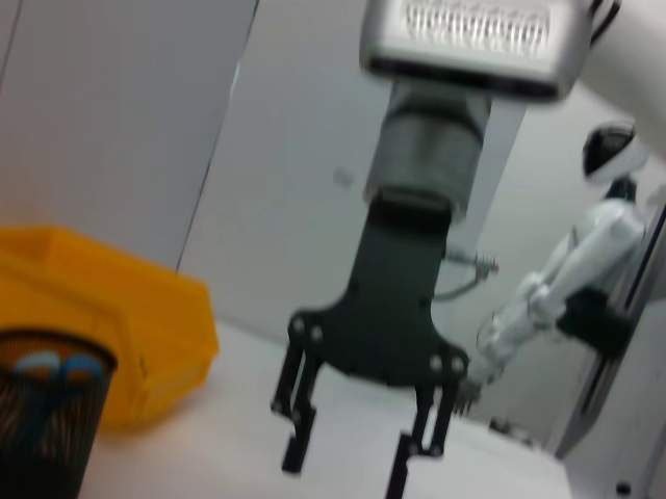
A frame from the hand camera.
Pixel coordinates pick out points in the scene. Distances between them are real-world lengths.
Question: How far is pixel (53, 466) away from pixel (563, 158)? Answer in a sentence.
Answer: They're about 2.42m apart.

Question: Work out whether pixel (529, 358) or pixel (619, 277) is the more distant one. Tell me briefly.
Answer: Looks like pixel (529, 358).

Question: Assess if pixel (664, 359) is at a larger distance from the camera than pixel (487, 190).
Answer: yes

